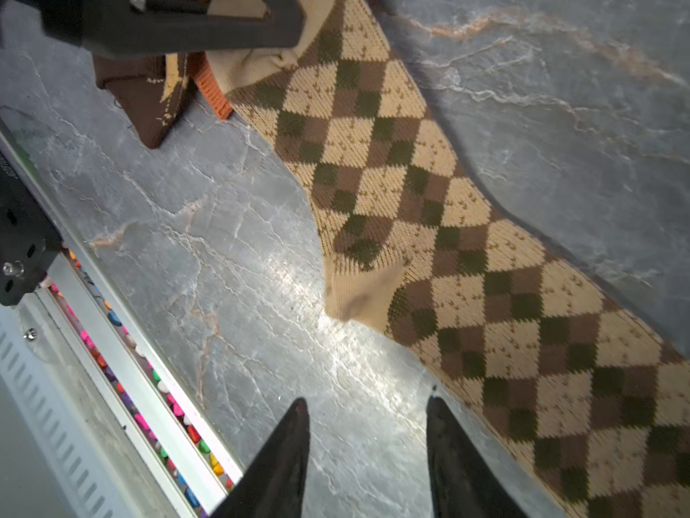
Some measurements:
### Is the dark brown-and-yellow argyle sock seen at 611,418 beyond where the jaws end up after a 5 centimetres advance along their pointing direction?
No

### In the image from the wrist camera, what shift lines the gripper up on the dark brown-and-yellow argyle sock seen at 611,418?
Move the gripper 10.7 centimetres to the right and 2.9 centimetres down.

